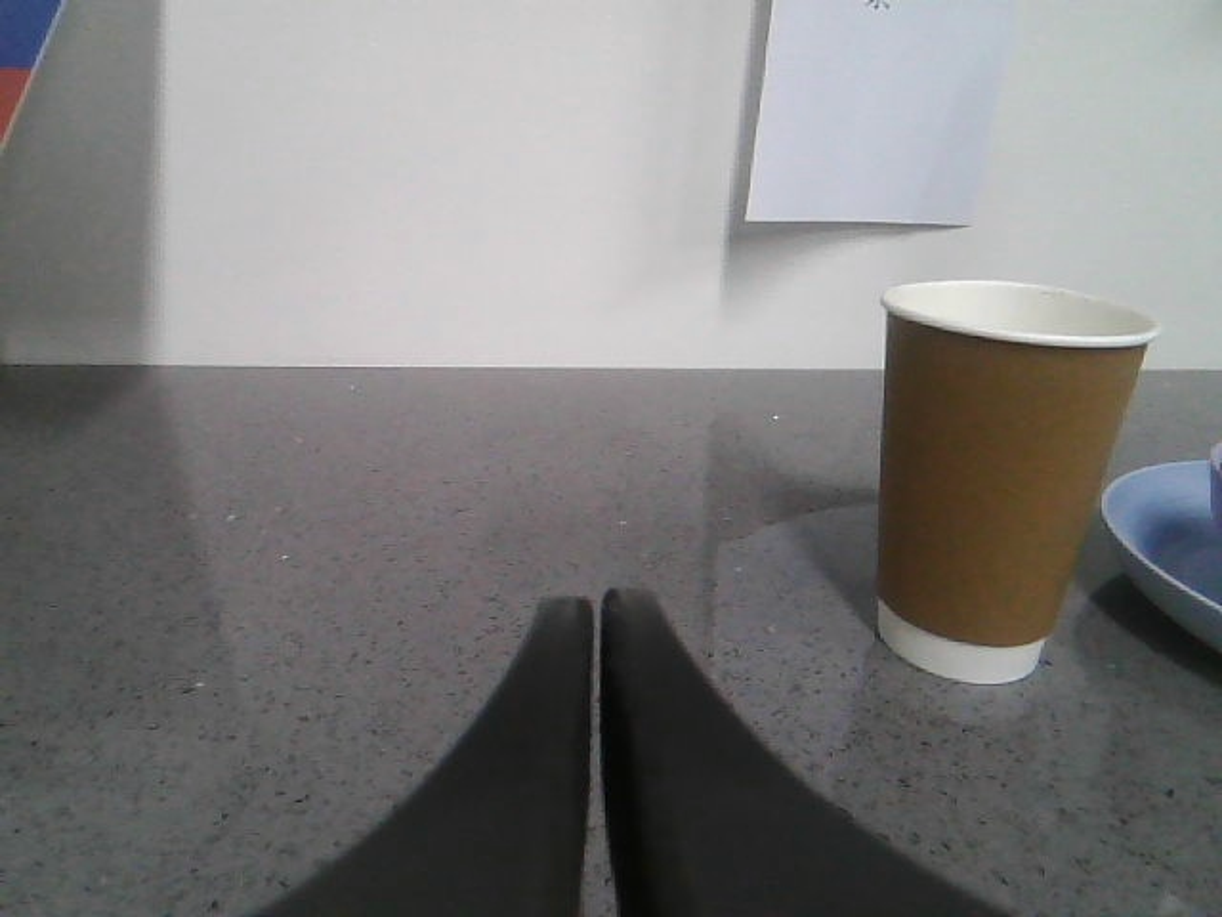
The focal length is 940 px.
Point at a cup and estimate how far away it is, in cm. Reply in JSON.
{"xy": [1012, 377], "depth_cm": 29.1}
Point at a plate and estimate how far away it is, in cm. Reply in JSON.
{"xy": [1156, 507], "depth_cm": 44.7}
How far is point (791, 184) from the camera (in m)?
0.638
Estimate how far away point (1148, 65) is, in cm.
68.9
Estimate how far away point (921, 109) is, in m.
0.664
